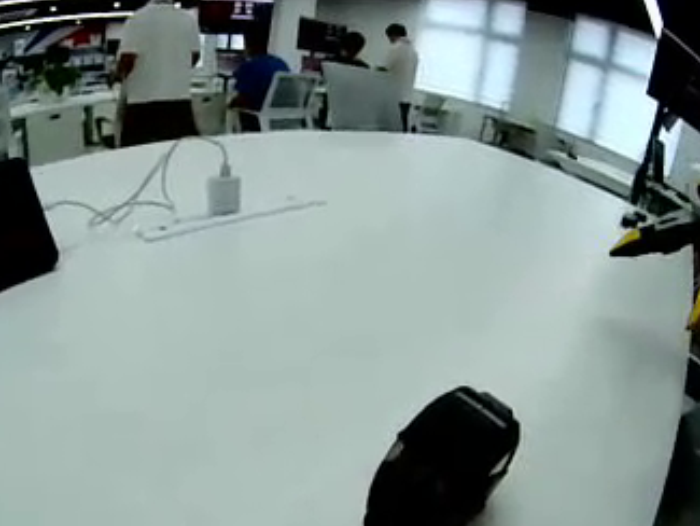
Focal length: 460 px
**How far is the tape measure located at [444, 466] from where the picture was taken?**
I'd estimate 7 in.

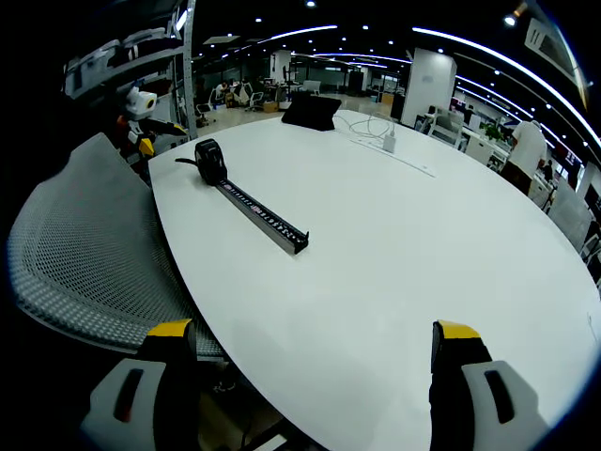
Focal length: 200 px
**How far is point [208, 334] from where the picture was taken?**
I'd estimate 7 in.

